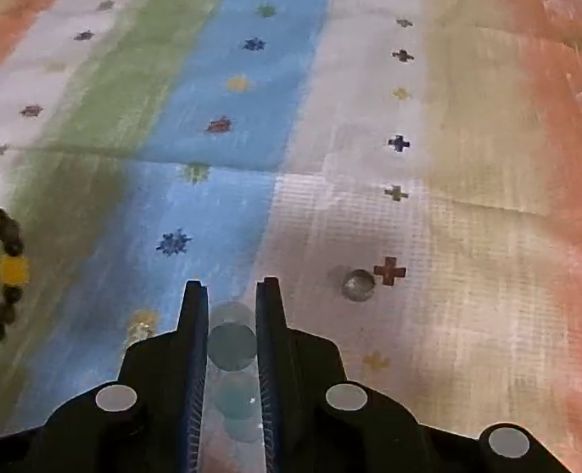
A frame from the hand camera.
What's the camera depth reading for point (8, 194)?
1: 24.2 cm 2: 37.0 cm
-> 2
Report the depth value at point (87, 299).
1: 69.6 cm 2: 31.9 cm
-> 2
What's the depth to point (519, 337)?
1: 14.7 cm 2: 29.0 cm
-> 2
